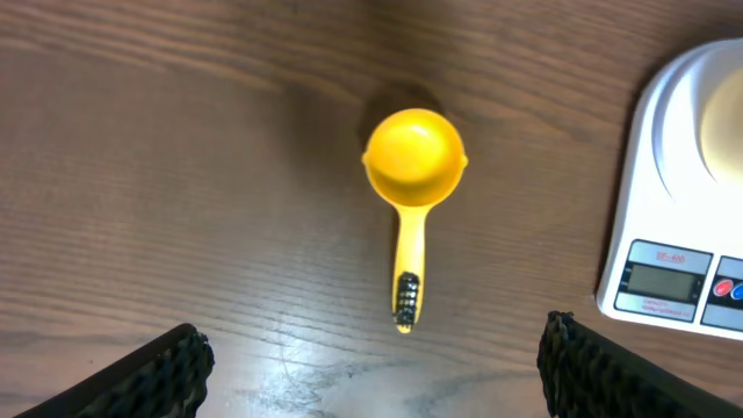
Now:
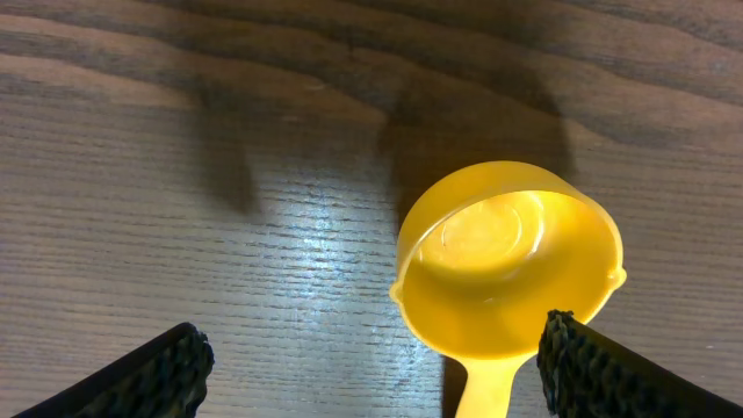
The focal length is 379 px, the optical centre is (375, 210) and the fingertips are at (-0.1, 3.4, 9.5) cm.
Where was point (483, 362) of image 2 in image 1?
[407, 210]
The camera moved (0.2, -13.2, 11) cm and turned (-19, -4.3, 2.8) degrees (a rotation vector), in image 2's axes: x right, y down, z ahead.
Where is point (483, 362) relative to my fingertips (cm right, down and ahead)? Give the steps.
Same point in image 1: (407, 210)
Lens distortion: small
Without the rotation = (407, 210) rotated by (19, 4.3, -2.8) degrees = (436, 76)
Disparity in y = 76 − 362 = -286 px
Pixels from centre = 76 − 210 = -134 px
Depth = (focal length × move down − pixels from centre × move ahead) ÷ disparity = (379 × (-13.2) − (-134) × 11) ÷ (-286) = (-5002.8 − (-1474)) ÷ (-286) = -3528.8 ÷ (-286) = 12.3 cm
Right of the camera = (x − centre x) × depth ÷ focal length = (483 − 375) × 12.3 ÷ 379 = 3.5 cm
Down from the camera = (y − centre y) × depth ÷ focal length = (362 − 210) × 12.3 ÷ 379 = 4.9 cm
From the fingertips = (right, down, depth) − fingertips = (3.5, 4.9, 12.3) − (-0.1, 3.4, 9.5) = (3.6, 1.5, 2.8) cm
Would the fingertips close on that exact spot? no
